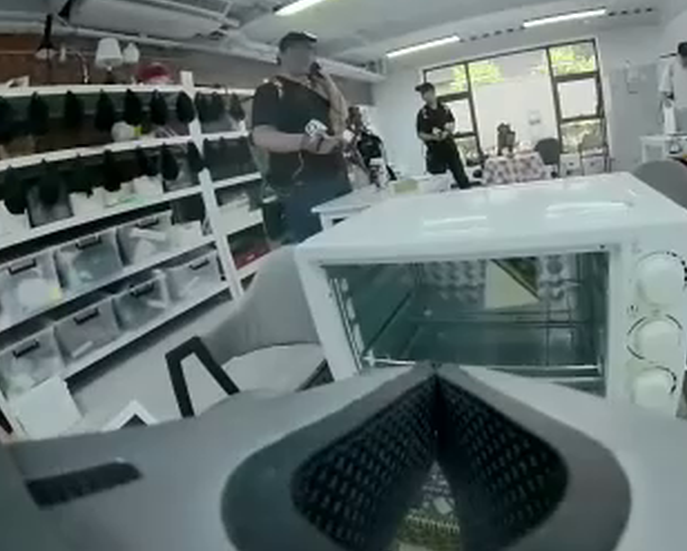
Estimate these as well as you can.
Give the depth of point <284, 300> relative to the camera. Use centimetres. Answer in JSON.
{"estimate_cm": 100.4}

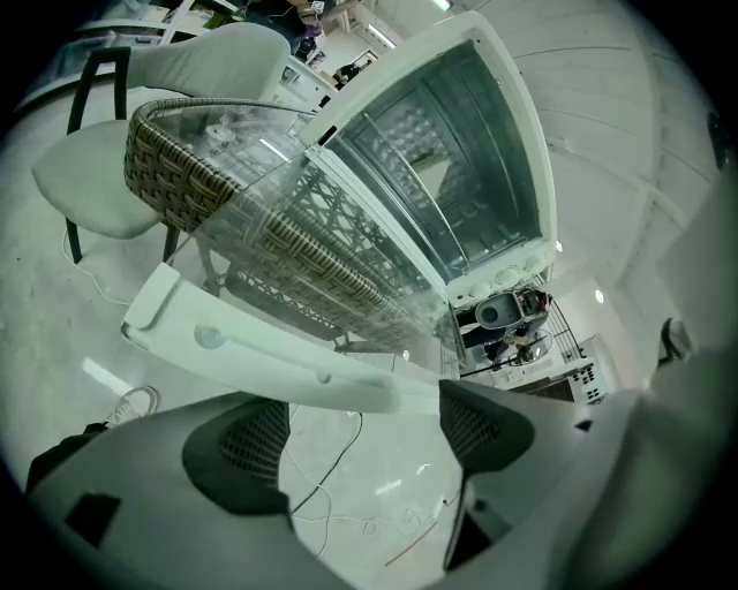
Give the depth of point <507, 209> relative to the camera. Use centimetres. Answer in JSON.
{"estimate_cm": 26.5}

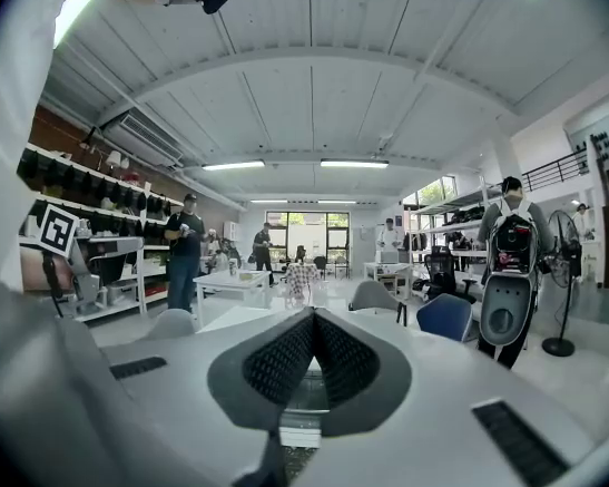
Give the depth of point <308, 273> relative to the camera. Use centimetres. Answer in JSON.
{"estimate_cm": 356.3}

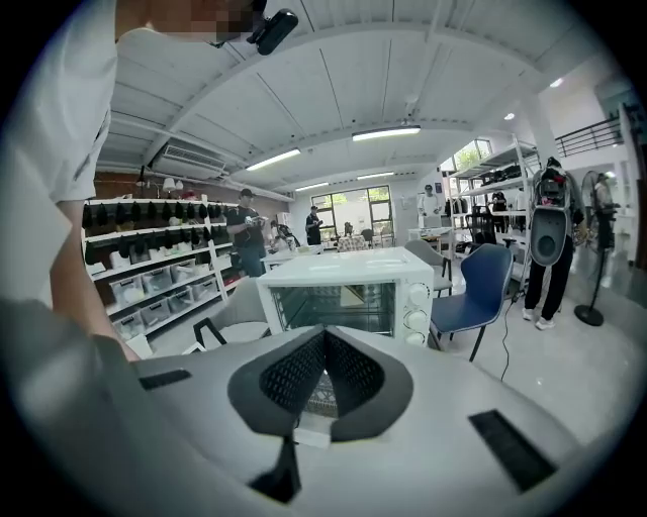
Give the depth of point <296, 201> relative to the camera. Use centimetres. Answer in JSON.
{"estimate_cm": 503.5}

